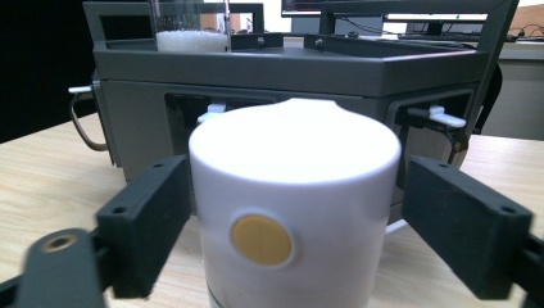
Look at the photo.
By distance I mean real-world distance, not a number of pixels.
est. distance the spot at pixel (164, 291) to the spot at pixel (382, 21)	183 cm.
depth diff the spot at pixel (535, 170) - the spot at pixel (501, 239)	31 cm.
farther object (the spot at pixel (530, 182) | the spot at pixel (164, 291))	The spot at pixel (530, 182).
the spot at pixel (26, 199) z distance from camera	30 cm.
depth to the spot at pixel (73, 46)	136 cm.
lens-to-spot at pixel (382, 21) distance	163 cm.
